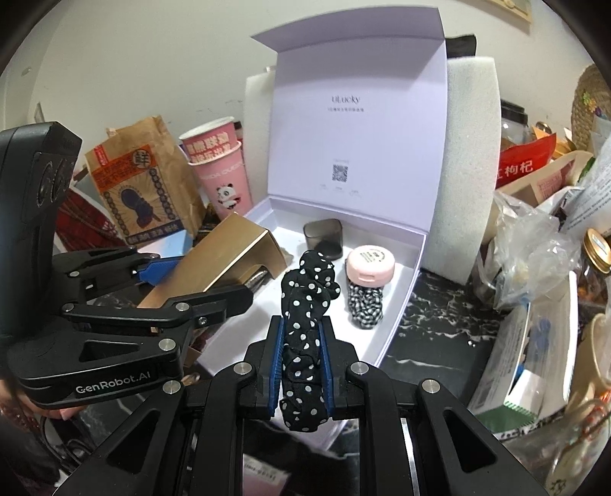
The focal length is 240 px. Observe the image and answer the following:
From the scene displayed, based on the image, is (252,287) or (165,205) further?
(165,205)

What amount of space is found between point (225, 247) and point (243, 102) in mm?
505

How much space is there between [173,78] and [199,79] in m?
0.106

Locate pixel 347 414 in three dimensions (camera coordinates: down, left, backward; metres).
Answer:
(0.052, -0.016, -0.066)

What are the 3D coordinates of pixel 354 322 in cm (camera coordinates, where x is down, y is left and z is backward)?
(6.3, -5.4, -22.8)

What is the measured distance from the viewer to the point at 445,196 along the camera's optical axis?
0.655 ft

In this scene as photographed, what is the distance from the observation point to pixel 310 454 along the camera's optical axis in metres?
0.146

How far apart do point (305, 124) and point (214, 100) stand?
40.3 centimetres

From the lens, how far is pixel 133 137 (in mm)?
245

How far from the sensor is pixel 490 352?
169mm

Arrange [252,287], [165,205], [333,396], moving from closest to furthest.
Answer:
[333,396]
[252,287]
[165,205]

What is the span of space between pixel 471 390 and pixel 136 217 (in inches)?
20.66

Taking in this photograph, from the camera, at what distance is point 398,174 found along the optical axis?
218 millimetres

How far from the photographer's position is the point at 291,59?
229 millimetres

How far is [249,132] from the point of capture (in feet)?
1.033

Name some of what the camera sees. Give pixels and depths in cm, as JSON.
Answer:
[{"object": "smoky grey cup", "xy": [324, 237], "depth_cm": 26.9}, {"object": "black polka-dot scrunchie", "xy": [306, 305], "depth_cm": 11.1}, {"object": "gold box", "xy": [229, 260], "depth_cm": 13.2}, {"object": "open lilac gift box", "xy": [391, 304], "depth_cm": 23.5}, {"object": "pink-lidded jar", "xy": [370, 265], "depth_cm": 21.6}, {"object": "checked scrunchie", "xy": [365, 305], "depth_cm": 21.7}]

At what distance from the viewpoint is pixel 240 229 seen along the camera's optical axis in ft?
0.476

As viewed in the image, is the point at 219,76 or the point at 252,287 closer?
the point at 252,287
